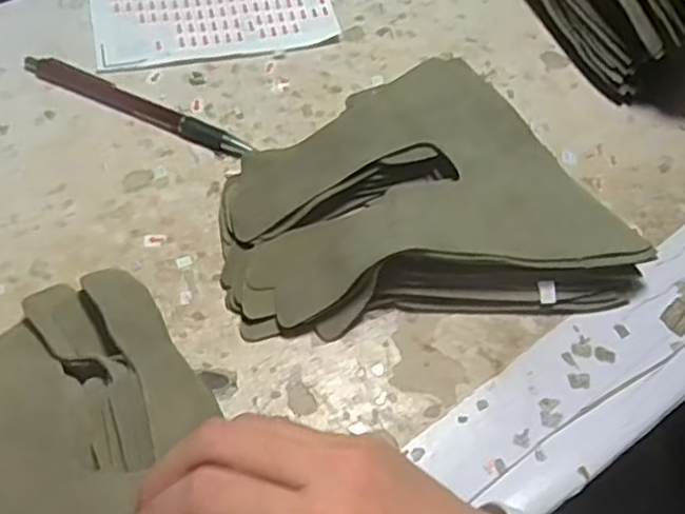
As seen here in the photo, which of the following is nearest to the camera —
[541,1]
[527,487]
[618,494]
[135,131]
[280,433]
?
[280,433]

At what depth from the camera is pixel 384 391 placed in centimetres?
34.7

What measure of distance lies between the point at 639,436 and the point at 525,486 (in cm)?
6.2

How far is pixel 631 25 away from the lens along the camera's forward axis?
0.400 meters

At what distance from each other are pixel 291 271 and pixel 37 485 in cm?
14.8

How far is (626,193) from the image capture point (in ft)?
1.349

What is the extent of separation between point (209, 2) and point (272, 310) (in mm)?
219

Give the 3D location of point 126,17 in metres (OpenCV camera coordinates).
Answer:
(-0.132, -0.147, 0.447)

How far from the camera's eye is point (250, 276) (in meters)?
0.359

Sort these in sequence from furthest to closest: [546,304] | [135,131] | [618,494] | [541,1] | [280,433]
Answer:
[618,494] > [541,1] > [135,131] > [546,304] > [280,433]

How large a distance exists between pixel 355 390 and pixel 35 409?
0.464 feet

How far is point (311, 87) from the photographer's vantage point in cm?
43.3

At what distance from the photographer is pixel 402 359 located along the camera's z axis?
35.6 cm

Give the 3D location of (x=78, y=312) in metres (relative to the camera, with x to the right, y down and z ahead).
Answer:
(-0.125, 0.026, 0.346)

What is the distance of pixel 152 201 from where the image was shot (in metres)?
0.389

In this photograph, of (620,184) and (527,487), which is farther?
(620,184)

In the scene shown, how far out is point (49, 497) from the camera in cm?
25.6

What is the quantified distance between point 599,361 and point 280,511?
0.204m

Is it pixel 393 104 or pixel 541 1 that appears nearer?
pixel 393 104

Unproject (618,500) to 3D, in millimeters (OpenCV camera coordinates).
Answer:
(236, 209, 625)

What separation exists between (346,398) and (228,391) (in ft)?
0.182

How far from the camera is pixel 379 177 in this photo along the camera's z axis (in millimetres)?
383

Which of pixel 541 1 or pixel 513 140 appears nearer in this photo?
pixel 513 140
